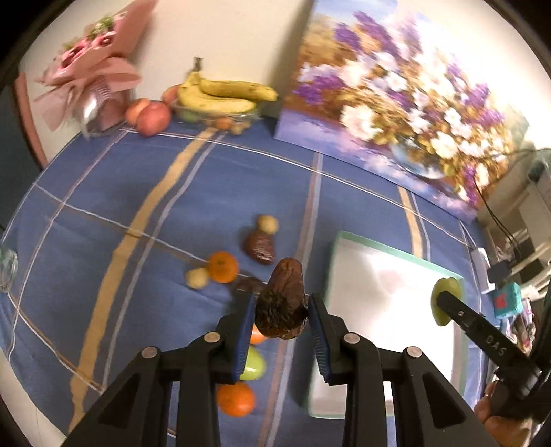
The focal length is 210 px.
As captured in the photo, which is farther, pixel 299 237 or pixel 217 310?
pixel 299 237

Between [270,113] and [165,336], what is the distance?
1.601ft

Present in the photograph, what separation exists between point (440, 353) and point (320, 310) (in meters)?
0.32

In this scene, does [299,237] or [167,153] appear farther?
[167,153]

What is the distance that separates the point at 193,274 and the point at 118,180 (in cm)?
23.2

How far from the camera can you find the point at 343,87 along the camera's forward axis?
0.966ft

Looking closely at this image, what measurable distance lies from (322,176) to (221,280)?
25.0 cm

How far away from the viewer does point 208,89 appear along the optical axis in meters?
0.33

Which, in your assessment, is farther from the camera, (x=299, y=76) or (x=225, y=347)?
(x=299, y=76)

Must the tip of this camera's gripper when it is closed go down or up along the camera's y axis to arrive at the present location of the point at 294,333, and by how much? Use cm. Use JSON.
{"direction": "down", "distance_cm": 1.8}

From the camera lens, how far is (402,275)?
11.41 inches

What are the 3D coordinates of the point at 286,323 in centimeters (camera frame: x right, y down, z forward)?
(0.4, 4.6, 11.2)

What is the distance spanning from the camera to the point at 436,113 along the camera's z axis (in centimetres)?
27.3

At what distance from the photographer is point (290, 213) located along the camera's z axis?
302 mm

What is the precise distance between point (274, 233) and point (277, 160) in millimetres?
154

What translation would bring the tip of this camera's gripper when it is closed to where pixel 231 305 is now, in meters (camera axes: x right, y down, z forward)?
(-0.052, 0.036, 0.093)

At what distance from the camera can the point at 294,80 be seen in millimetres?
303

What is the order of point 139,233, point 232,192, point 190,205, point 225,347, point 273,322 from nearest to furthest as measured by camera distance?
point 225,347 < point 273,322 < point 139,233 < point 190,205 < point 232,192

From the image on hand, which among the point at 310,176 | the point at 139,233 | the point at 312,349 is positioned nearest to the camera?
the point at 312,349

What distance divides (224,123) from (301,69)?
0.601ft

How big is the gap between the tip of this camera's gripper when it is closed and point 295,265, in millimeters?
23

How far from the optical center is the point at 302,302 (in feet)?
0.39

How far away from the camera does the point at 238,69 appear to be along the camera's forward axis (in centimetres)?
33.8

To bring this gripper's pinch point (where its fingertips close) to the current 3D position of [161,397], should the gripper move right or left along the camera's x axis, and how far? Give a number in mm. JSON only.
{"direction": "left", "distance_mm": 40}

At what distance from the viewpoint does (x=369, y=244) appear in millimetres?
278

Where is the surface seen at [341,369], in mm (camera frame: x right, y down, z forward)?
(22, 45, 62)

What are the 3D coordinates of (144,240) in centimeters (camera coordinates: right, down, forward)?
(-17.5, -0.2, 23.5)
